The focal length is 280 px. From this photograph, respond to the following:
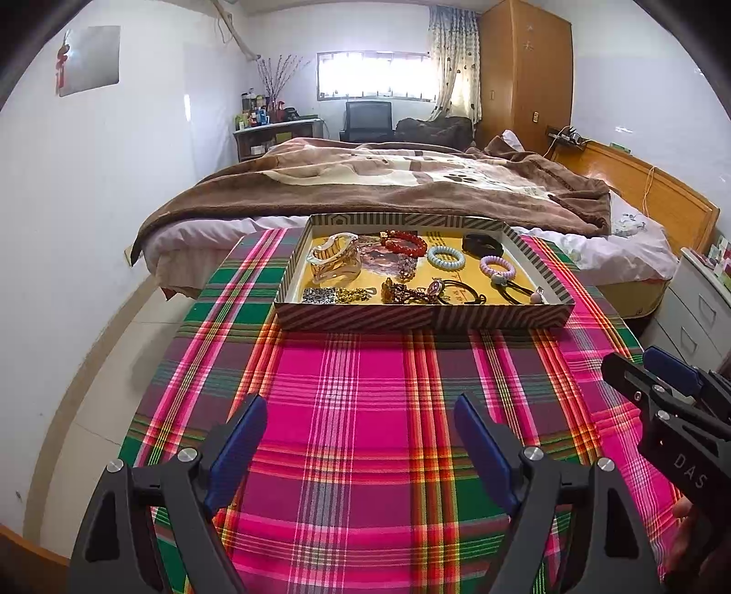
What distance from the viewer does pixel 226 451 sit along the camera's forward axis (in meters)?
0.07

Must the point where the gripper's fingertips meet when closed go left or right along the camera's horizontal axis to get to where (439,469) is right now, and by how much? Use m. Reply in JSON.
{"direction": "right", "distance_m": 0.053}

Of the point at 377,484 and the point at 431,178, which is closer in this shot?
the point at 377,484

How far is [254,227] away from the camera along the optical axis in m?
0.58

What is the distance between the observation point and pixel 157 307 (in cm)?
112.2

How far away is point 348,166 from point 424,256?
2.362 ft

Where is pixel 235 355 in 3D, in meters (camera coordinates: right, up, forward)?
(-0.121, -0.034, 0.248)

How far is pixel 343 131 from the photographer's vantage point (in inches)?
83.83

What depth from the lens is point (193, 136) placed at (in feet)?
4.42

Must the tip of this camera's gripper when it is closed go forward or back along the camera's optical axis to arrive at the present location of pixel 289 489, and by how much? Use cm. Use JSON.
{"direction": "forward", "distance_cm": 2.7}

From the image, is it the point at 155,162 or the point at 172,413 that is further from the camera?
the point at 155,162

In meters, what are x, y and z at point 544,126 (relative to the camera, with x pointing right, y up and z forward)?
(1.371, 1.461, 1.402)

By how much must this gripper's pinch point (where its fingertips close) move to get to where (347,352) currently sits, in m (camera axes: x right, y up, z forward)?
(-0.013, 0.005, 0.122)

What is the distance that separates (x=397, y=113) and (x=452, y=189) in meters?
2.00

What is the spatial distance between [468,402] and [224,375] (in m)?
0.21

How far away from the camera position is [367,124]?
2.13 meters

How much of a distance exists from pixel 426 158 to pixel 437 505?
5.250 ft

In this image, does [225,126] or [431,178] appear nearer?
[431,178]

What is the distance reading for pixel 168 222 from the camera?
559 millimetres

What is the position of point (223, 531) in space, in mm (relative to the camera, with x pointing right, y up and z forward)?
(-91, -139, 128)

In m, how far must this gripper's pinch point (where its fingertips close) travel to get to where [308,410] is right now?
0.09

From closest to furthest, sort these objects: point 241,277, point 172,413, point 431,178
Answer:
1. point 172,413
2. point 241,277
3. point 431,178

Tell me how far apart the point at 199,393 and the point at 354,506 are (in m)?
0.16

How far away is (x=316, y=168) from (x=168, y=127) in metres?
1.21

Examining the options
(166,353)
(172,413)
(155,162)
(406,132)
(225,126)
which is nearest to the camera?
(172,413)

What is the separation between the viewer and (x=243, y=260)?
0.39m

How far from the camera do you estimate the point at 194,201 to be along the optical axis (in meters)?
0.60
